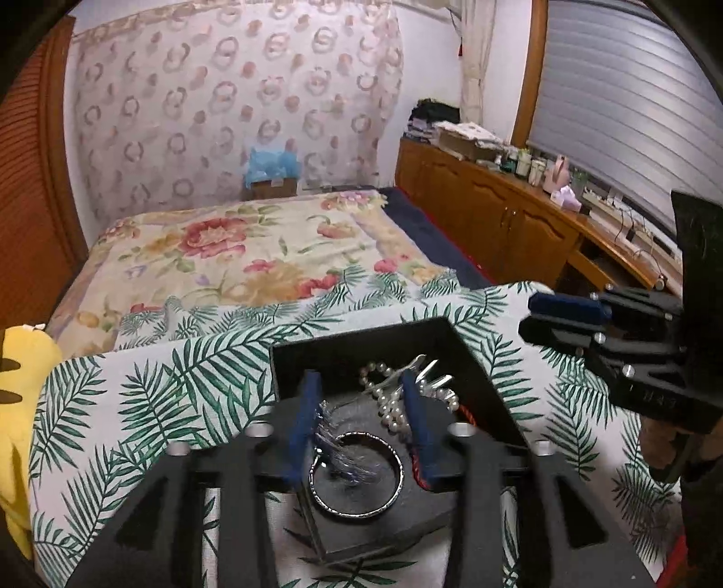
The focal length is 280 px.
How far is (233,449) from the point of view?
67mm

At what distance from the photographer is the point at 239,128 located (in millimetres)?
1408

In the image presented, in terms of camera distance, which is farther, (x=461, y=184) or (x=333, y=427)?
(x=461, y=184)

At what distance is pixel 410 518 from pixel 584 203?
1.710 m

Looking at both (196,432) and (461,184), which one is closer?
(196,432)

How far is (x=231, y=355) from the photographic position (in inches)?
8.49

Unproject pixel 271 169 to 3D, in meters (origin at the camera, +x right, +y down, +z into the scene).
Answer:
(-0.593, -0.917, 1.617)

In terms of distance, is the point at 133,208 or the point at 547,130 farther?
the point at 133,208

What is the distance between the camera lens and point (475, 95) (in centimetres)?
143.5

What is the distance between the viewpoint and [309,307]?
65.8cm

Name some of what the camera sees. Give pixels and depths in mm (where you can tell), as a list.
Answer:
- purple flower hairpiece [339, 448]: 162 mm
- black open box [474, 361]: 175 mm
- silver hair comb [425, 372]: 209 mm
- red cord [466, 413]
- silver bangle [357, 474]
- pearl string [389, 406]

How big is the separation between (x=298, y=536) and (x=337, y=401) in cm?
10.3

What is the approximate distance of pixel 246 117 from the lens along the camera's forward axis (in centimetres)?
138.3

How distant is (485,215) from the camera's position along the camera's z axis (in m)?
1.381

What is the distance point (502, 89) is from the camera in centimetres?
130.7

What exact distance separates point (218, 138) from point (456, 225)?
1643 millimetres

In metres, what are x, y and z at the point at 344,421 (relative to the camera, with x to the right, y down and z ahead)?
(-0.012, 0.081, 0.187)

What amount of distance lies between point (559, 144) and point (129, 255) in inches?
89.30
